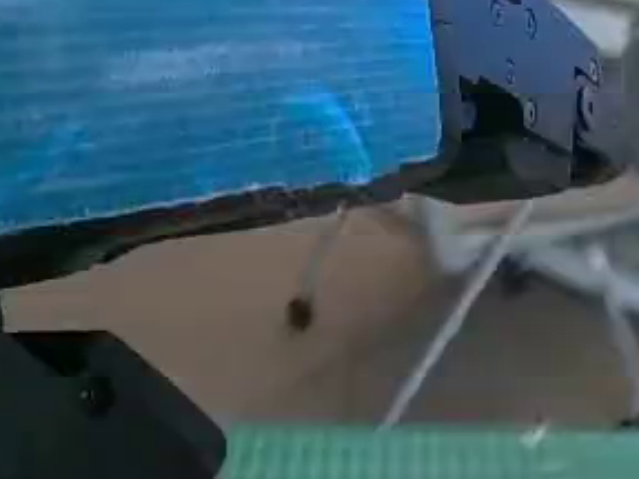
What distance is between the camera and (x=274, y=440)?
17.21 inches

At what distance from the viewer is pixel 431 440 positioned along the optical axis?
430 mm

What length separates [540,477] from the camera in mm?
402

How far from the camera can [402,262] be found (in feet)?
5.538

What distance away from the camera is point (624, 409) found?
128.9 centimetres

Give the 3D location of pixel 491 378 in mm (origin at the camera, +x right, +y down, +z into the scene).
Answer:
(277, 223, 1369)

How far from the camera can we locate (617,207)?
1298 mm

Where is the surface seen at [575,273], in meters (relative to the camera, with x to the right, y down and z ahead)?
(0.474, 0.063, 1.565)

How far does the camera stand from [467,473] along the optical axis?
408 millimetres

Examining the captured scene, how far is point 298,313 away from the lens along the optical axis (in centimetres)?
154.6

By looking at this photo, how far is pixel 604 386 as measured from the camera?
1.335 m
